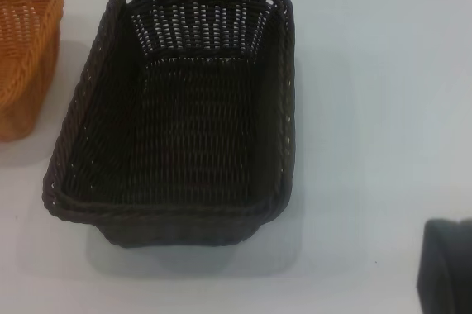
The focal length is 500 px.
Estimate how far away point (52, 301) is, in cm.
44.4
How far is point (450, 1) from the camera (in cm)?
70.0
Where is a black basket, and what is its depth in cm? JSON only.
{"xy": [164, 212], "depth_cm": 38.0}
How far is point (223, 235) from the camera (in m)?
0.438
